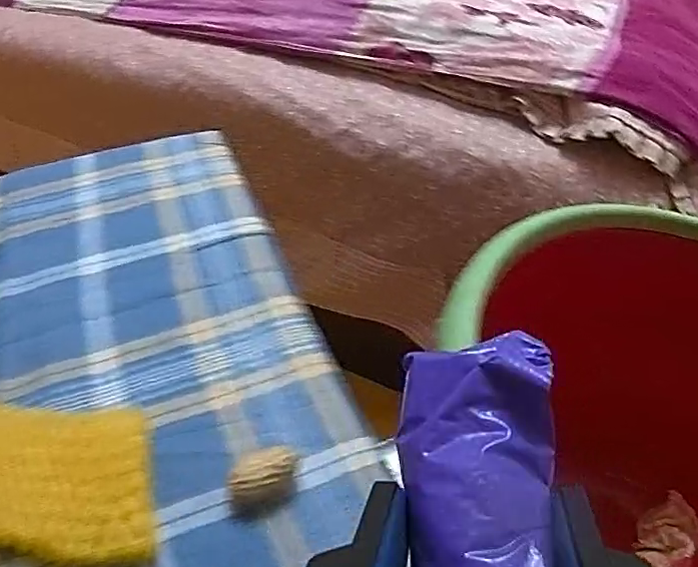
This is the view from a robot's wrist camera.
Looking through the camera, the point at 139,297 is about 0.288 m away.
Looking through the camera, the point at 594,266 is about 0.323 m away.
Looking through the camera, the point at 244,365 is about 0.261 m away.
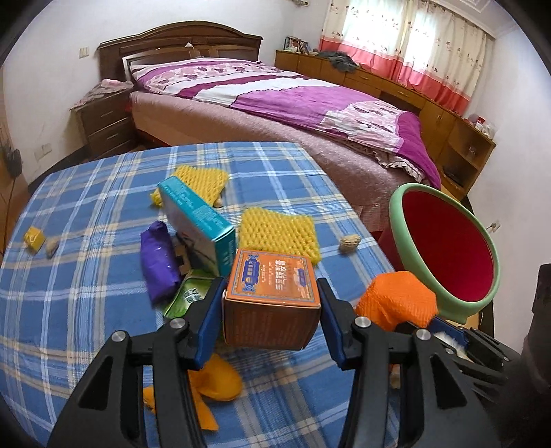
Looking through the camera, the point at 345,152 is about 0.645 m away.
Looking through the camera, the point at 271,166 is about 0.327 m away.
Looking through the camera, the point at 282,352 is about 0.147 m away.
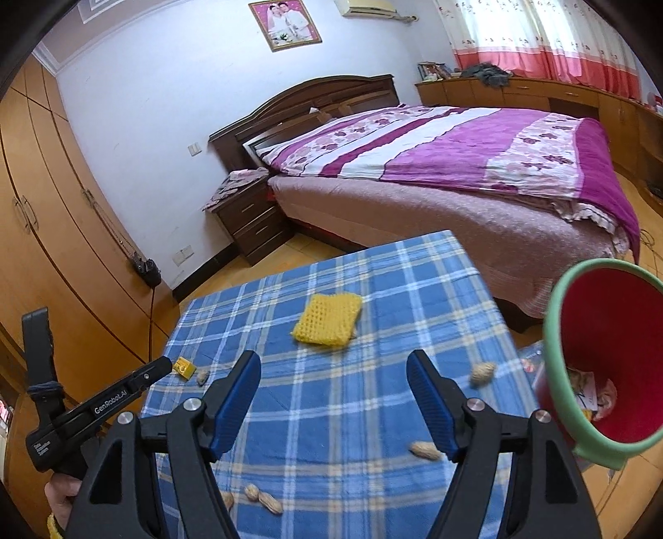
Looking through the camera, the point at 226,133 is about 1.561 m away.
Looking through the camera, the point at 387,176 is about 0.885 m away.
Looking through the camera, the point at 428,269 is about 0.347 m away.
